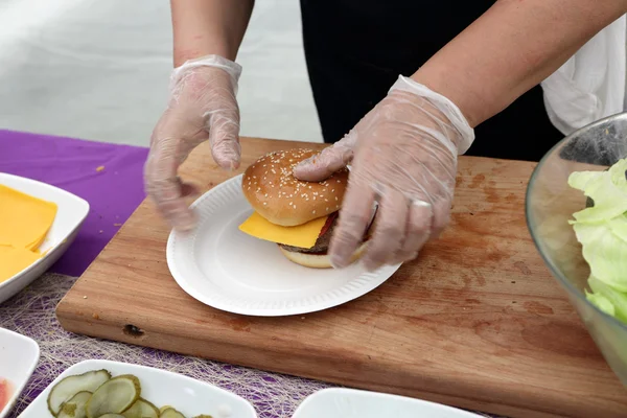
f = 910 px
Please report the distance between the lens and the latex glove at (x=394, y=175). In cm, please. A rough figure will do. Somewhere near 76 cm.
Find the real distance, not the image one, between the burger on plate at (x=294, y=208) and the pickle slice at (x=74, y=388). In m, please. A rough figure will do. Approximately 0.26 m.
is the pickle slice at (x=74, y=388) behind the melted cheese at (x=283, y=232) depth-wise no
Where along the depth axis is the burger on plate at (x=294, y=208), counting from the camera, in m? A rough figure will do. It's about 0.85 m away.
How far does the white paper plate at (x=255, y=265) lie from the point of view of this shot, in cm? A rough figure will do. 89 cm, roughly.
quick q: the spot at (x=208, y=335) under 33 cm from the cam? no
